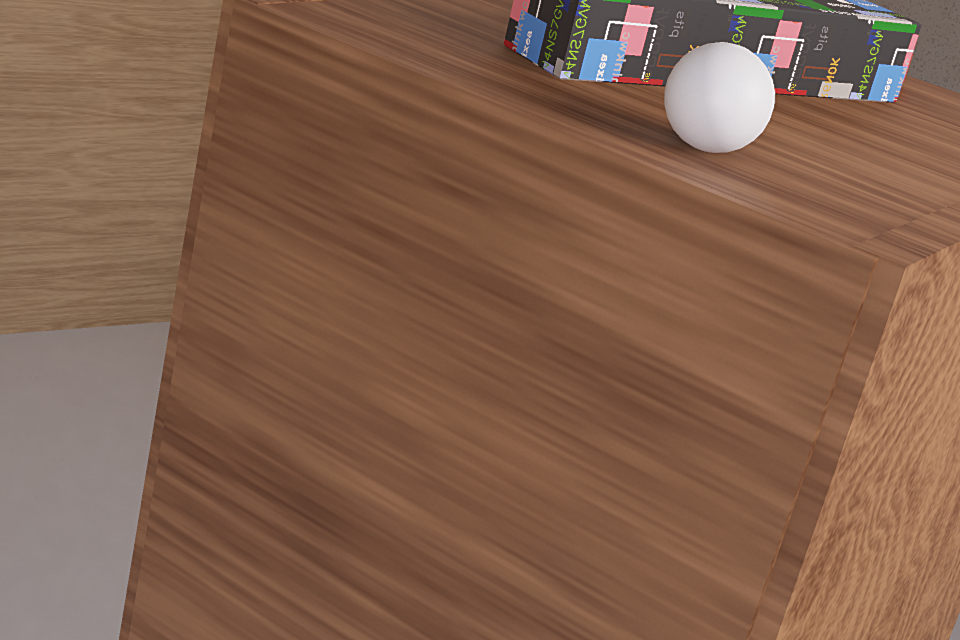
Is the ball at column 719, row 97 in excess of 41 inches from the lens? Return a boolean. false
Would you say point column 505, row 87 lies more than 50 inches from where the camera is? Return a boolean. false
Of point column 138, row 465 and point column 870, row 389, which is a longer way from the camera? It would be point column 138, row 465.
What's the depth to point column 489, row 22? Roughly 27.2 inches.
what depth is point column 339, row 480 at That's 25.4 inches.
How far from the ball at column 719, row 97 is point column 134, row 367? Close to 119.3 inches.
I want to know how far point column 159, row 328 is from the camera. It's about 144.2 inches away.
